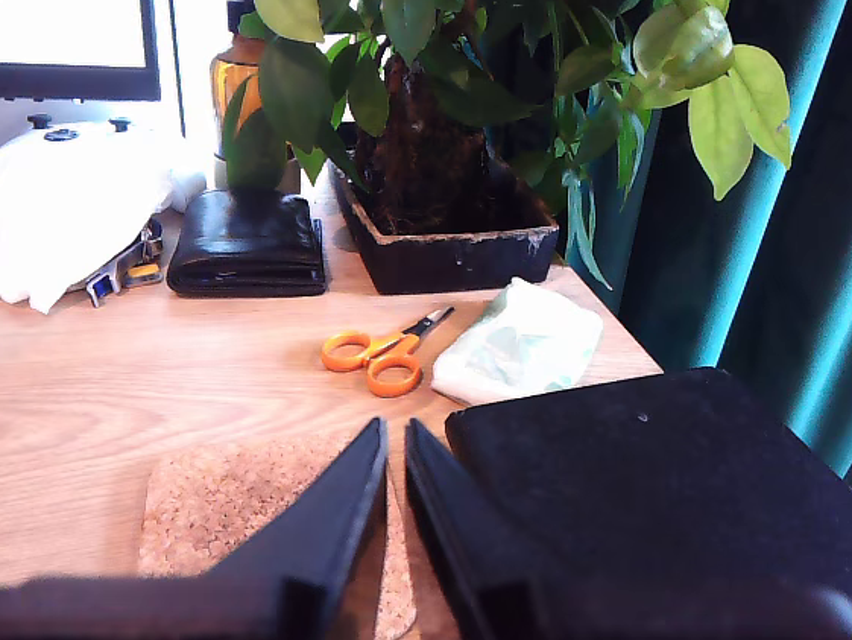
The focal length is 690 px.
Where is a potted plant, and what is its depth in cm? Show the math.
Pixel: (614, 9)
Edges: (230, 108), (788, 108)
Size in the image = 788 - 230 = 558 px
Real size ≈ 32.0 cm
Distance = focal length · real size / size in the image = 690 · 32.0 / 558 = 39.6 cm
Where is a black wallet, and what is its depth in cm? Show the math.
Pixel: (249, 243)
Edges: (178, 243), (321, 243)
Size in the image = 321 - 178 = 143 px
Real size ≈ 8.7 cm
Distance = focal length · real size / size in the image = 690 · 8.7 / 143 = 42.0 cm
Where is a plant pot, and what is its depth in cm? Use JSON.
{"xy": [470, 260], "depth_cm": 42.1}
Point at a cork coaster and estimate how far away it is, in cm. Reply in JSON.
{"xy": [213, 494], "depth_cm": 27.5}
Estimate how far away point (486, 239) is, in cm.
41.3
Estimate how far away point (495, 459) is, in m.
0.266
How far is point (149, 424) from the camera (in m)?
0.316
